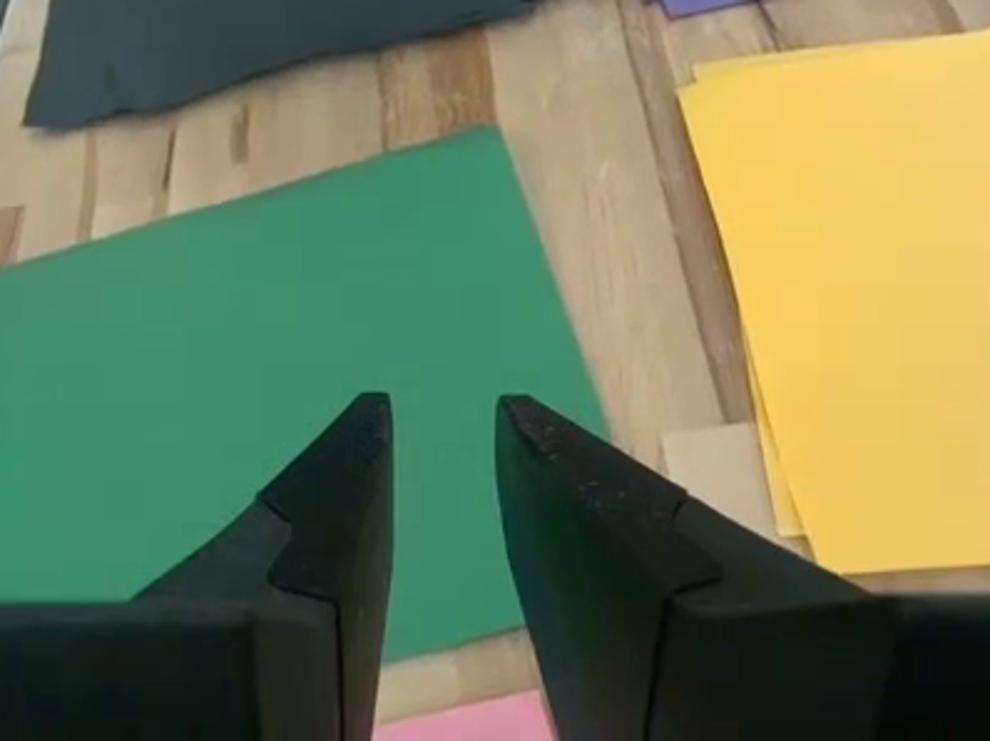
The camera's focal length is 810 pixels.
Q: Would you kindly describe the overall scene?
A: The two black jaws of a gripper extend from the bottom of the view over a wooden surface. A green sheet lies beneath them, with yellow sheets to the right and a dark, uneven-edged piece at the top left. Small parts of a pink item and a purple item are visible at the bottom and top edges.
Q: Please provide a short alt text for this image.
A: A black gripper is held above flat, colored sheets on a wooden surface.
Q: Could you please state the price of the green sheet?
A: The photo cannot show its price.
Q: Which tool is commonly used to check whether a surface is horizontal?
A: A spirit level.
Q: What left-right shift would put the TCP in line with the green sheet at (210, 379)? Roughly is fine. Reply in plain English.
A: It's 0.09 m left.
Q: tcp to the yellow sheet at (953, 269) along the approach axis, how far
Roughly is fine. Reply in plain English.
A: That'd be 0.21 m.
